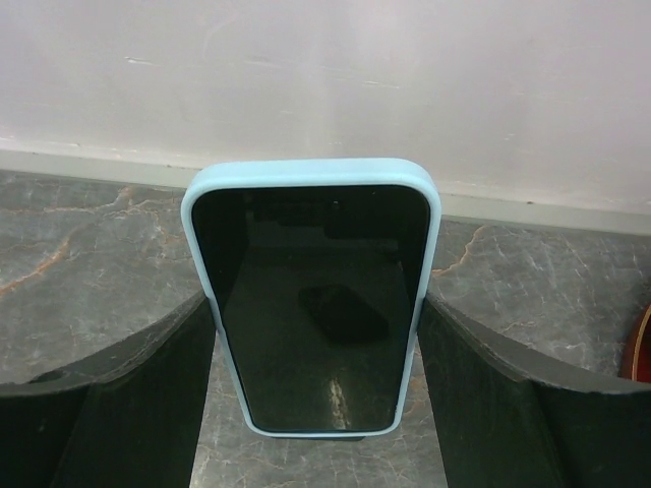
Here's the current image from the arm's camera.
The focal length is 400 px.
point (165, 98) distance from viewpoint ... 29.5 centimetres
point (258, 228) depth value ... 11.6 centimetres
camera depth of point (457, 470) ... 10.6 centimetres
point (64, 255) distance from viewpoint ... 31.6 centimetres
